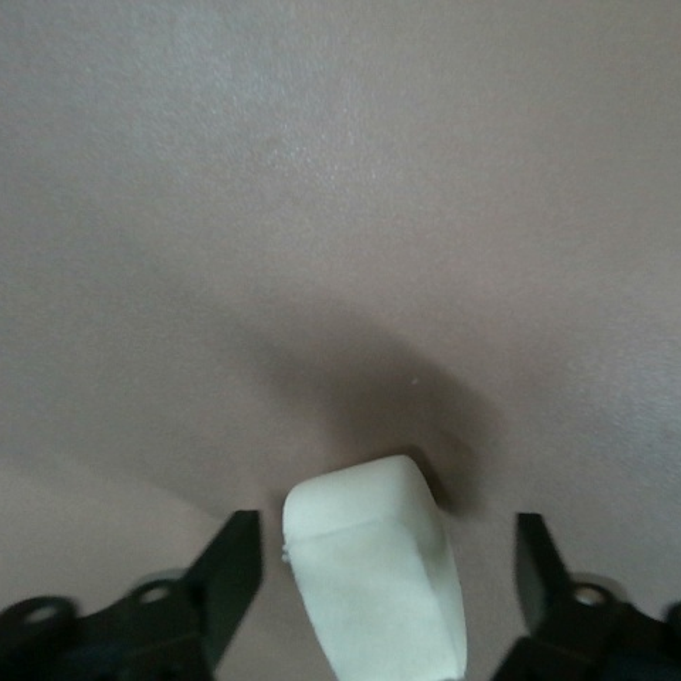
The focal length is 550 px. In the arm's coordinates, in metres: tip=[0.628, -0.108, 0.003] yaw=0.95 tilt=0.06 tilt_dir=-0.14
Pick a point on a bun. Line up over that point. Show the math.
Bun: pixel (379, 575)
Where the gripper would land: (387, 554)
Error right in the image ≈ -0.001 m
Error up in the image ≈ 0.008 m, after correcting for the viewing angle (in raw pixels, the point is below the landing spot)
Image right, in the arm's axes = (cos(yaw), sin(yaw)) = (cos(0.95), sin(0.95)) = (0.582, 0.813)
Image up, in the arm's axes = (-sin(yaw), cos(yaw)) = (-0.813, 0.582)
Move = error right · image right + error up · image up = -0.001 · (0.582, 0.813) + 0.008 · (-0.813, 0.582) = (-0.007, 0.004) m
Goal = tip + move = (0.628, -0.108) + (-0.007, 0.004) = (0.621, -0.104) m
Length of the move = √((-0.007)² + 0.004²) = 0.008 m
Already lined up (within 0.02 m)? 0.008 < 0.02, so yes
